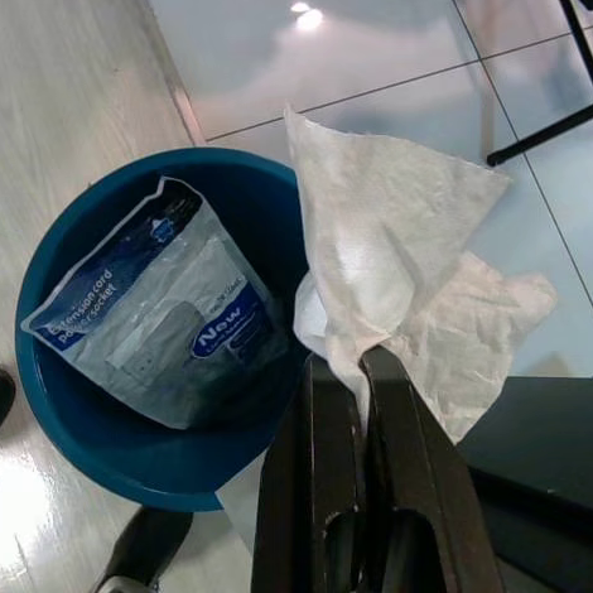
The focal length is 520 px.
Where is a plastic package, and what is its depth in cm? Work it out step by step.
Pixel: (163, 314)
Endpoints: (111, 392), (239, 249)
Size in pixels = √((239 − 111)² + (392 − 249)²) = 192 px
Real size ≈ 18.0 cm
Depth = focal length × real size ÷ size in pixels = 520 × 18.0 ÷ 192 = 48.8 cm
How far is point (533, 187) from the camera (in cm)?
86.4
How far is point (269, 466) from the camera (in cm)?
7.4
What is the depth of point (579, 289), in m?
0.853
